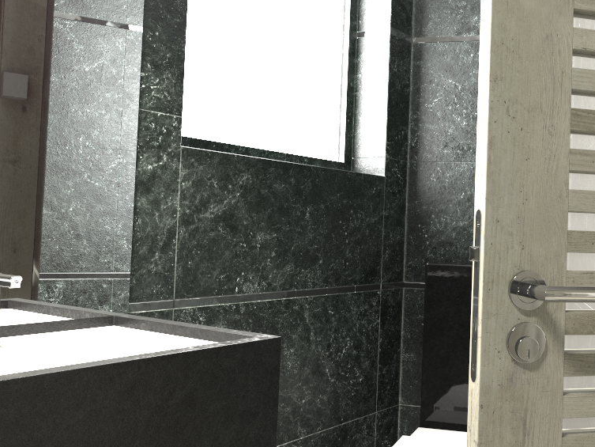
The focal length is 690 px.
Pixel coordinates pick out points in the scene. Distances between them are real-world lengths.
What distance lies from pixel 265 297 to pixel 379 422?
36.3 inches

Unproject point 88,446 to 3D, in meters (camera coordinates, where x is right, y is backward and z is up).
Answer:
(-0.36, -1.32, -0.39)

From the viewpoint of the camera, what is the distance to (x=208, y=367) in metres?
1.51

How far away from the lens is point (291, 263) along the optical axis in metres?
2.58

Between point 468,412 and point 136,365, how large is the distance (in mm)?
643

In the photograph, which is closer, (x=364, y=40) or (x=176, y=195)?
(x=176, y=195)

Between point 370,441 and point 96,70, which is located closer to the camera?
point 96,70

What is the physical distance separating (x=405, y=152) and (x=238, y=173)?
100 centimetres

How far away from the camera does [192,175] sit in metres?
2.25

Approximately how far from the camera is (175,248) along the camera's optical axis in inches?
87.2

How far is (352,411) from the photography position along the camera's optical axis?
2867 millimetres

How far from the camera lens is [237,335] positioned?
67.0 inches

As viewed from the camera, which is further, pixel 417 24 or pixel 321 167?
pixel 417 24

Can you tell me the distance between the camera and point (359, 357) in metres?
2.90

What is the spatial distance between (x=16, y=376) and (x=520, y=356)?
2.65 ft

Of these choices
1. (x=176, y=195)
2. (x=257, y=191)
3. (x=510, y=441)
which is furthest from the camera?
(x=257, y=191)

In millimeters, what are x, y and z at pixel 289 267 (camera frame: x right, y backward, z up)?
(-24, -2577, -158)

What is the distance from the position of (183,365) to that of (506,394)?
691mm

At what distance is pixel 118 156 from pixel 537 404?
1374 millimetres

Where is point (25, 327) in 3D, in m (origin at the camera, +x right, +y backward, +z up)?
(-0.64, -1.85, -0.25)

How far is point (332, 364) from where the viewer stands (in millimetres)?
2768

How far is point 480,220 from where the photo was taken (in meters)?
1.04

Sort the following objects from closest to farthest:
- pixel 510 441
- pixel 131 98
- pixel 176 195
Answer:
pixel 510 441, pixel 131 98, pixel 176 195
